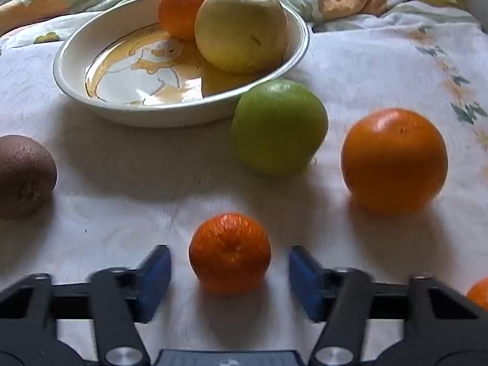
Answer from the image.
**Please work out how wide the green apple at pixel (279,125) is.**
around 4.8 cm

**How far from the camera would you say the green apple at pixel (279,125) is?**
around 17.6 cm

